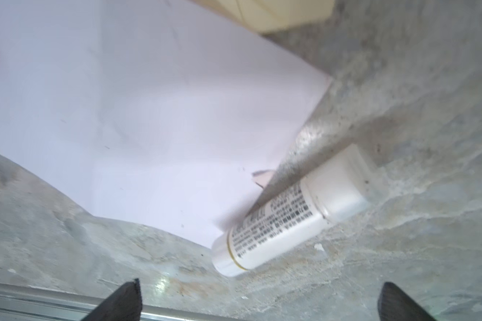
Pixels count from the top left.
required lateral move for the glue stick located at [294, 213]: right
